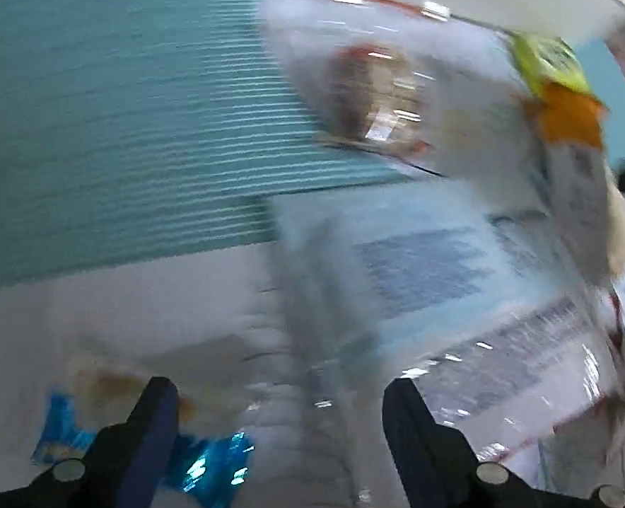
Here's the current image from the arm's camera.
Question: Say the depth of the spot at pixel column 305, row 343. (in metres)
Answer: 0.174 m

Question: Depth reading at the spot at pixel column 310, row 58, in metres?
Answer: 0.213 m

Question: How much extra distance from the camera does the spot at pixel column 577, row 460 have compared with the spot at pixel column 553, row 381, in metres?
Answer: 0.048 m

Question: Could you figure out which of the spot at pixel column 87, row 47 and the spot at pixel column 319, row 8 is farther away?
Answer: the spot at pixel column 319, row 8

